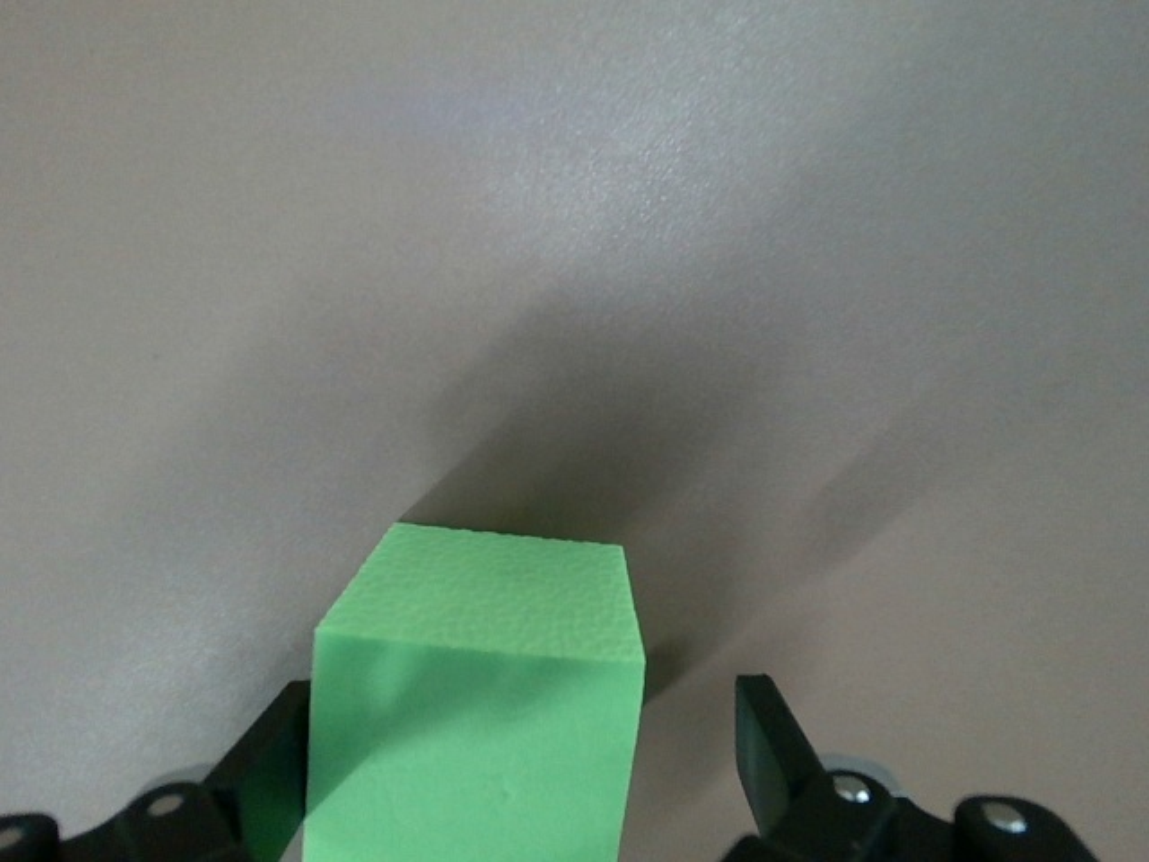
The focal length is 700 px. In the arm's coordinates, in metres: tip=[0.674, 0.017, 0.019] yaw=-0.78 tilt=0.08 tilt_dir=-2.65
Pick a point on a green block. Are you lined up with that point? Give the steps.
Green block: at (476, 681)
Spot straight below the gripper: (533, 686)
Error right in the picture ≈ -0.007 m
Error up in the picture ≈ 0.021 m
Picture right, in the arm's axes = (cos(yaw), sin(yaw)) = (cos(-0.78), sin(-0.78)) = (0.711, -0.703)
Picture up, in the arm's axes = (-sin(yaw), cos(yaw)) = (0.703, 0.711)
Move = error right × picture right + error up × picture up = -0.007 × (0.711, -0.703) + 0.021 × (0.703, 0.711) = (0.010, 0.020) m
Target = tip + move = (0.674, 0.017) + (0.010, 0.020) = (0.684, 0.037) m
Distance to move = √(0.010² + 0.020²) = 0.022 m
Lined up (within 0.02 m)? 0.022 ≥ 0.02, so no
